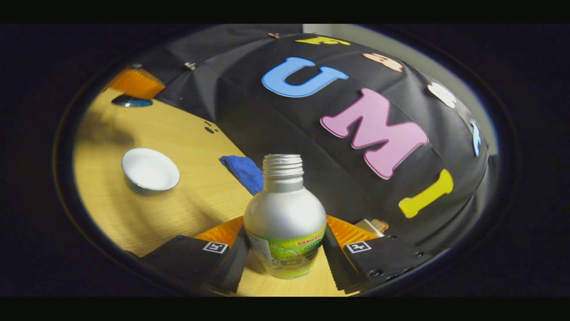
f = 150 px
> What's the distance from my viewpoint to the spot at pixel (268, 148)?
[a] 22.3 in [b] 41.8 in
a
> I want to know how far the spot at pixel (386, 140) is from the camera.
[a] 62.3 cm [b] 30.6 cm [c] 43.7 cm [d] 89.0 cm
c
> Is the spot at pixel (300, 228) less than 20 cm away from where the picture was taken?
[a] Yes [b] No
a
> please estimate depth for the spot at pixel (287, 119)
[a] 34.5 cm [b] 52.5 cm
b
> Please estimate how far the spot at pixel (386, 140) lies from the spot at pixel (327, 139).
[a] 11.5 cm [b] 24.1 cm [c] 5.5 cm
b
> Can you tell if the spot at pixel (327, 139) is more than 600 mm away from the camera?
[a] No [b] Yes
a
